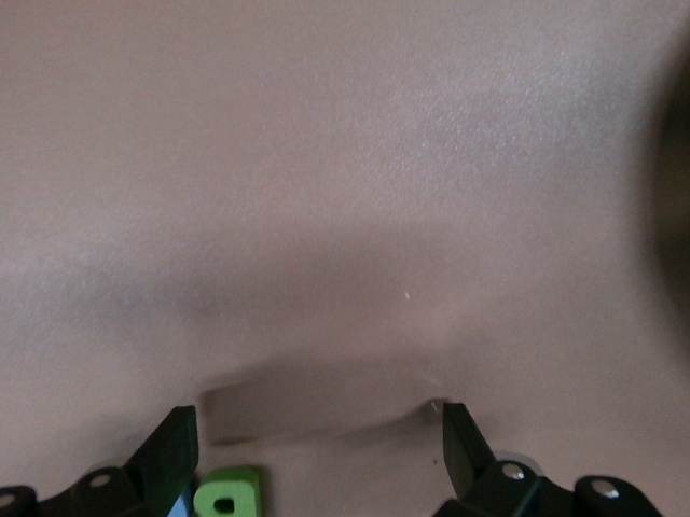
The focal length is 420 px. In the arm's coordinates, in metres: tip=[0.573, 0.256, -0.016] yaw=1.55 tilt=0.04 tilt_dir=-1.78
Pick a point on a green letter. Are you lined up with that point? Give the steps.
Green letter: at (229, 492)
Where the gripper would land: (319, 411)
Error right in the image ~ -0.032 m
Error up in the image ~ -0.023 m
Image right, in the arm's axes = (cos(yaw), sin(yaw)) = (cos(1.55), sin(1.55)) = (0.021, 1.000)
Image up, in the arm's axes = (-sin(yaw), cos(yaw)) = (-1.000, 0.021)
Move = error right * image right + error up * image up = -0.032 * (0.021, 1.000) + (-0.023) * (-1.000, 0.021) = (0.022, -0.032) m
Target = tip + move = (0.573, 0.256) + (0.022, -0.032) = (0.595, 0.224) m
Distance to move = sqrt(0.022**2 + (-0.032)**2) = 0.039 m
Lined up (within 0.02 m)? 0.039 >= 0.02, so no
